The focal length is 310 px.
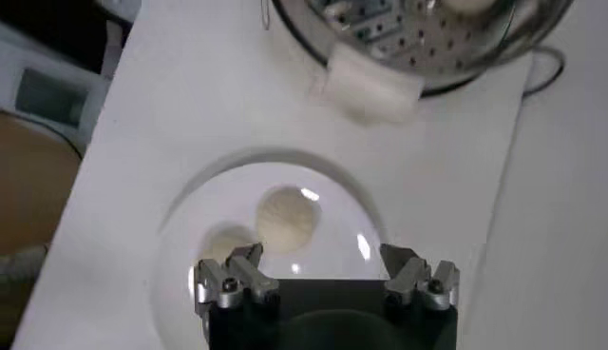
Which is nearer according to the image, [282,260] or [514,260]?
[282,260]

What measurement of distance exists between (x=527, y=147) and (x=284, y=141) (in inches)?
14.63

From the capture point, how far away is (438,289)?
15.0 cm

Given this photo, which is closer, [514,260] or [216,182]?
[216,182]

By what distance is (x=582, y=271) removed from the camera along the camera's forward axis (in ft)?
1.527

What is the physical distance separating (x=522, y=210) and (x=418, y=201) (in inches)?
6.78

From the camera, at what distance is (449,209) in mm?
448

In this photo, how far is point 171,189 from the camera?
394 millimetres

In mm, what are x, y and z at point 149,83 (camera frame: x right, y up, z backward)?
(-203, 119, -397)

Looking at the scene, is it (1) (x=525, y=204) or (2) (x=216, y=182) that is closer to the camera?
(2) (x=216, y=182)

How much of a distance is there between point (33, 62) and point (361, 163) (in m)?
0.935

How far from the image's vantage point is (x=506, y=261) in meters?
0.465

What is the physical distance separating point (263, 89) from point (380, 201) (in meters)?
0.220

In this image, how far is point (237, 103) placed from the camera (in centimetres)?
41.1

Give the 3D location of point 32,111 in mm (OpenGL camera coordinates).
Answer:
(-731, 172, -821)

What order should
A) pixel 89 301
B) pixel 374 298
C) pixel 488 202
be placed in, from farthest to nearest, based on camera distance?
pixel 488 202
pixel 89 301
pixel 374 298

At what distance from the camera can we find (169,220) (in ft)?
1.283

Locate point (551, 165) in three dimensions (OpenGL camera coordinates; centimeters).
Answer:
(37.4, 1.7, -47.2)

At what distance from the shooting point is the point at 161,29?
1.324ft

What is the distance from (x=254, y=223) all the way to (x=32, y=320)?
28.0cm

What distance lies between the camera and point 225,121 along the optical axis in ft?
1.337

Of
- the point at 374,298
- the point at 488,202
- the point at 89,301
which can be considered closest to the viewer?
the point at 374,298

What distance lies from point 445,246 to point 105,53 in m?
0.938
